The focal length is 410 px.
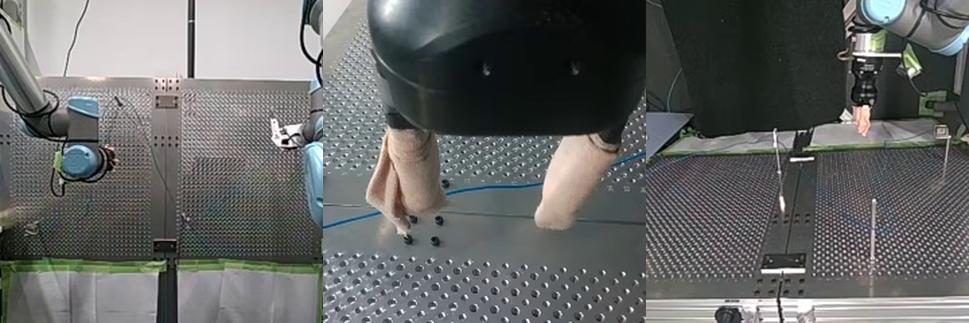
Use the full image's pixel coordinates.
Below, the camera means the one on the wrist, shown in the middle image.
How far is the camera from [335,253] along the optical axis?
43.4 cm

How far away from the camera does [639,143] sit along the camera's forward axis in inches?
22.93

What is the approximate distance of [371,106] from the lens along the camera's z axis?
63.6 centimetres

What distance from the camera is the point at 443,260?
16.96 inches

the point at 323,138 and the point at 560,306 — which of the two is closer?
the point at 560,306

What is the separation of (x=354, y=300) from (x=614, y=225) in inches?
11.57

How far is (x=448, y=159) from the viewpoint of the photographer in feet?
1.808

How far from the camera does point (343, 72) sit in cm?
70.8

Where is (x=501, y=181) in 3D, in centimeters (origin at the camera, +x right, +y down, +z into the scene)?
(2.1, 2.5, 52.2)

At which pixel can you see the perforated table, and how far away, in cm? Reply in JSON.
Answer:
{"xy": [518, 283], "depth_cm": 41.3}

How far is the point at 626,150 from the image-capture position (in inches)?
22.54

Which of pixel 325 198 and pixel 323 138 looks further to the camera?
pixel 323 138

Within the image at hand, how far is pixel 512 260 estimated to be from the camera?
0.433m

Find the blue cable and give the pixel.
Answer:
(485, 187)

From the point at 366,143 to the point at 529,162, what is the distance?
0.749 feet

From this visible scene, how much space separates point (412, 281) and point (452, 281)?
0.135 feet

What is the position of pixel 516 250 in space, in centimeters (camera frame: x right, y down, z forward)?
(3.4, 9.7, 44.2)

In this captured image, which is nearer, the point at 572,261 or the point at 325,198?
the point at 572,261

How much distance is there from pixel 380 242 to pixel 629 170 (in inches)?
12.94
